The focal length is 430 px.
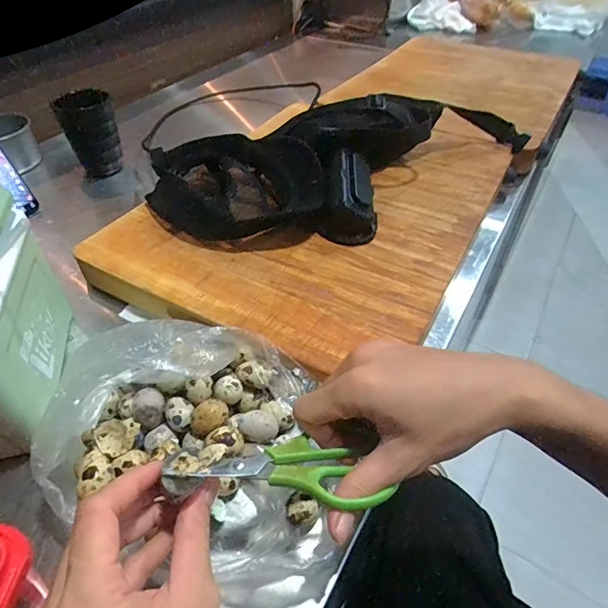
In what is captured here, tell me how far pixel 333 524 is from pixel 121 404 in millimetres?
210

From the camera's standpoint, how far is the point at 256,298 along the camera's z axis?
417 mm

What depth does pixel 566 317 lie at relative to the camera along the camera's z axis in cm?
151.2

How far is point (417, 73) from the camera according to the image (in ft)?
2.828

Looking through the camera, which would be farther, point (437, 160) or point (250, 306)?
point (437, 160)

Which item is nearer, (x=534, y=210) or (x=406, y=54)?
(x=406, y=54)

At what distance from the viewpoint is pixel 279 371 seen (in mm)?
359

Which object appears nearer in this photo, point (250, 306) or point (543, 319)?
point (250, 306)

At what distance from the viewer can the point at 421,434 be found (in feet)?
0.822

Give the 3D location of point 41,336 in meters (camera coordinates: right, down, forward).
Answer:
(-0.227, 0.028, 0.374)

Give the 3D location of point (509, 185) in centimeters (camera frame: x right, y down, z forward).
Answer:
(29.4, -17.0, 62.0)

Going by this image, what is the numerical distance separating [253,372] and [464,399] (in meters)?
0.169

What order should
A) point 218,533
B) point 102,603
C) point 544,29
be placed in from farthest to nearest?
1. point 544,29
2. point 218,533
3. point 102,603

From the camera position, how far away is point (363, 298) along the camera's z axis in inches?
16.38

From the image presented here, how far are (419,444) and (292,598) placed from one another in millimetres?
135

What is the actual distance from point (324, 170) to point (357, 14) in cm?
99.7

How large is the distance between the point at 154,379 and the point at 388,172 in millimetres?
410

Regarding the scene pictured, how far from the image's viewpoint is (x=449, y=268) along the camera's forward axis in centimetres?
44.7

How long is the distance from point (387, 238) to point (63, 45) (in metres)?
0.907

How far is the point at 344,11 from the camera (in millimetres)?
1267

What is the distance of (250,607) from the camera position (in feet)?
0.915

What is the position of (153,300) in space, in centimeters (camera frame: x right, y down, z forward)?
(-15.1, -0.4, 43.5)

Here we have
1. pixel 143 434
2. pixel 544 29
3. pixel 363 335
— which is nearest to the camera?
pixel 143 434
